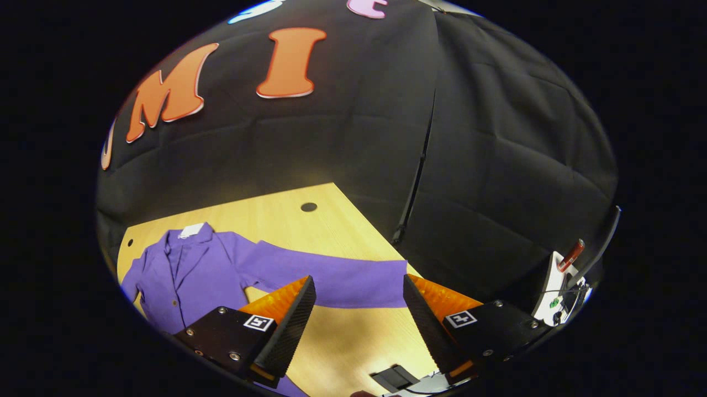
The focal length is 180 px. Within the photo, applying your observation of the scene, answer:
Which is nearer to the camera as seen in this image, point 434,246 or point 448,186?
point 448,186

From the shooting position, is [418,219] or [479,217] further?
[418,219]

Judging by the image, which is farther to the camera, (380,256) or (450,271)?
(450,271)

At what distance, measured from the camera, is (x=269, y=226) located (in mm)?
460

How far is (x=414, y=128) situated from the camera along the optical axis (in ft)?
2.125

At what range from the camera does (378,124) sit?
1.947ft

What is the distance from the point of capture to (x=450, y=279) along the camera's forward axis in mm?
790

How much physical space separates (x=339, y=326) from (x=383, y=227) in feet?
2.396

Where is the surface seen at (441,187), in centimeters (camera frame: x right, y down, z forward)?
(38.0, -8.1, 70.8)

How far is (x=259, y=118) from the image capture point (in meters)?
0.401

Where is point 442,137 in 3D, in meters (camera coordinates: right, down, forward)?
(0.361, -0.312, 0.617)

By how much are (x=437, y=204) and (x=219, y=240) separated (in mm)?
844

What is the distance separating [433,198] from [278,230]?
2.159 ft

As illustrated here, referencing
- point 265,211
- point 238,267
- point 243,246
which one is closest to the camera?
point 238,267

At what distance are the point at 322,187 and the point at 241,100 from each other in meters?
0.486

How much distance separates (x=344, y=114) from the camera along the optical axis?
0.520 metres

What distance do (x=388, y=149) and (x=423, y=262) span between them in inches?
28.65

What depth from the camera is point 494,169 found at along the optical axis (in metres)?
0.497

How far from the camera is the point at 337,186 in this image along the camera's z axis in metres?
0.753

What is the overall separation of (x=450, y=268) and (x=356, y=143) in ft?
2.715

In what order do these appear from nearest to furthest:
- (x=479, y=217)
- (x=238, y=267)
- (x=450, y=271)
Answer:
(x=238, y=267) < (x=479, y=217) < (x=450, y=271)

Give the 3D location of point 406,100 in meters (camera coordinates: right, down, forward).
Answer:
(0.196, -0.443, 0.545)

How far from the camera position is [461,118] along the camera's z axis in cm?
52.1
